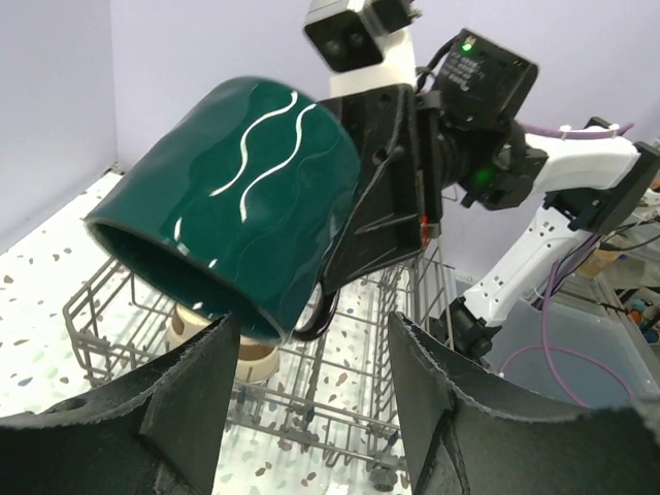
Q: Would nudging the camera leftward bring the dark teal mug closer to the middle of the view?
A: yes
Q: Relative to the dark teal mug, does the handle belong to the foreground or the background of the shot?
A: the background
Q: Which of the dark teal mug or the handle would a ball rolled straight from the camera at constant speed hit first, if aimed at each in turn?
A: the dark teal mug
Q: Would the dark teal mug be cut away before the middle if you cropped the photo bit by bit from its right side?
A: no
